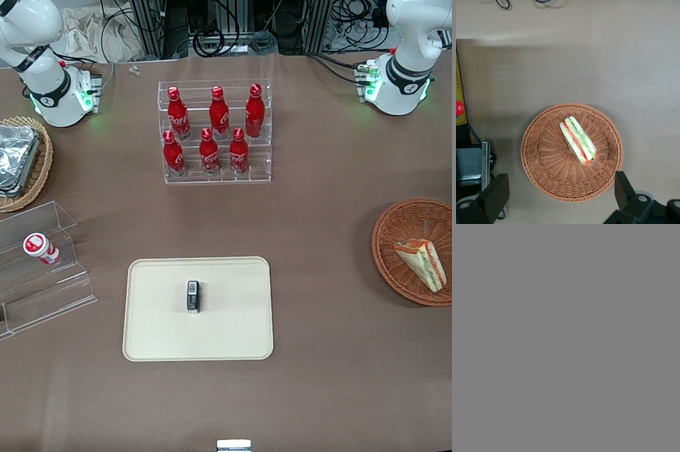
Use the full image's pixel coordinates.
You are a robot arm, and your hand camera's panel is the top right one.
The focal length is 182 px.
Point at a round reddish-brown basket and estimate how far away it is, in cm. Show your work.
Pixel: (543, 163)
Edges: (549, 195), (595, 108)
Span in the image = √((595 − 549)² + (195 − 108)²) = 98 px
Actual span ≈ 29.1 cm
Depth = focal length × actual span / span in the image = 182 × 29.1 / 98 = 54.0 cm
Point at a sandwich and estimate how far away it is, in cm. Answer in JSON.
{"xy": [577, 140], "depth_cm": 47.4}
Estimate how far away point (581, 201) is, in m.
0.533
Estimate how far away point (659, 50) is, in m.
0.530
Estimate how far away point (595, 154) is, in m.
0.444
